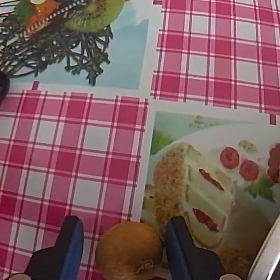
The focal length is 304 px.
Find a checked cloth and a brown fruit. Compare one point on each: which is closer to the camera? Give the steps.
Checked cloth: at (254, 34), depth ≈ 14.9 cm
Brown fruit: at (129, 259), depth ≈ 11.0 cm
Compare the depths: 11.0 < 14.9
Answer: brown fruit
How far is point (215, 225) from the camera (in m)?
0.126
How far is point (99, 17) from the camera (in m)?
0.164
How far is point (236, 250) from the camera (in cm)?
12.2
